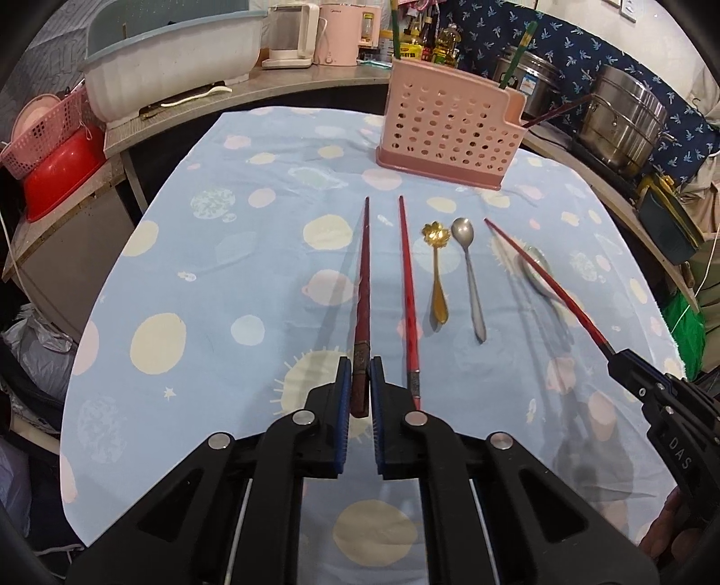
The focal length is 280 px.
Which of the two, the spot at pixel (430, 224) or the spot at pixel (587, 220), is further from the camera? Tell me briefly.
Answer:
That would be the spot at pixel (587, 220).
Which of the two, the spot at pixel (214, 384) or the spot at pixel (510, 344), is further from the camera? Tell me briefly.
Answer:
That would be the spot at pixel (510, 344).
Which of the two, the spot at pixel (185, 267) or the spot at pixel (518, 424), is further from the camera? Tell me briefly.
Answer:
That would be the spot at pixel (185, 267).
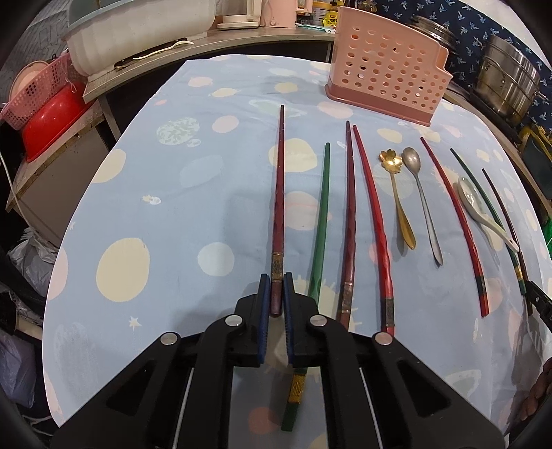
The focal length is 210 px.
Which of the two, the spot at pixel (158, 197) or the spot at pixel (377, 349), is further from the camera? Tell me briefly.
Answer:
That would be the spot at pixel (158, 197).
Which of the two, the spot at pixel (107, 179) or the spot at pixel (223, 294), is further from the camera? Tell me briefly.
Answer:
That would be the spot at pixel (107, 179).
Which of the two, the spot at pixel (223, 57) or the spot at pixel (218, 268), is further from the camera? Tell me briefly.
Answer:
That would be the spot at pixel (223, 57).
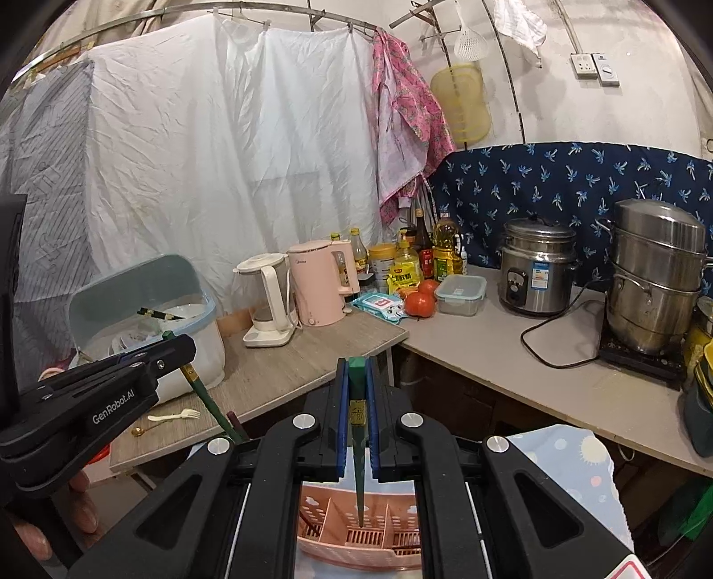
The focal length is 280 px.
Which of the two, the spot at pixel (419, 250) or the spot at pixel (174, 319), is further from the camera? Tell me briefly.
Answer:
That would be the spot at pixel (419, 250).
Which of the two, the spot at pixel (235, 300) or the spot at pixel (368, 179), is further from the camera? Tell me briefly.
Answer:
That would be the spot at pixel (368, 179).
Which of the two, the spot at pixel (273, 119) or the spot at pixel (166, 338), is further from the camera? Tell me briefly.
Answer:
That would be the spot at pixel (273, 119).
